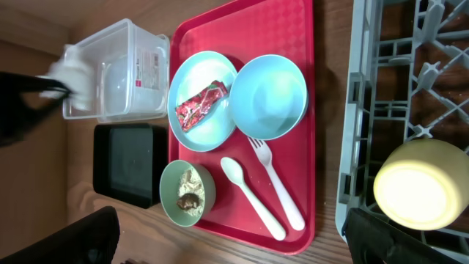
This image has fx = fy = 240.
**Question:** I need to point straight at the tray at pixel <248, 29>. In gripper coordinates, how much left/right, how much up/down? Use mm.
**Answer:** The alignment correction needed for the tray at pixel <248, 29> in the gripper frame is 25 mm right and 61 mm up.

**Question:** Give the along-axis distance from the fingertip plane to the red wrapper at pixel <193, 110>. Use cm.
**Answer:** 36.3 cm ahead.

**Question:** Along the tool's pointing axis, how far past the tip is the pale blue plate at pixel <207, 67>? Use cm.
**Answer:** About 38.7 cm.

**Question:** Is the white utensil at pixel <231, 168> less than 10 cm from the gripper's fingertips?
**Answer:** No

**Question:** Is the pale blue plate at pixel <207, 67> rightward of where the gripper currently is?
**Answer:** No

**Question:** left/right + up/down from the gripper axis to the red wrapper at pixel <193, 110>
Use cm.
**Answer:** The gripper should go 7.8 cm left and 8.3 cm down.

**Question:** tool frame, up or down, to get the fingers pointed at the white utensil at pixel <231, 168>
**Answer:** The gripper should go down.

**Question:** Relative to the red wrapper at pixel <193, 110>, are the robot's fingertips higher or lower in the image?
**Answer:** In the image, the robot's fingertips appear lower than the red wrapper at pixel <193, 110>.

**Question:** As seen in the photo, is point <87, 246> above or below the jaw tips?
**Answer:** Point <87, 246> appears below the jaw tips in the photo.

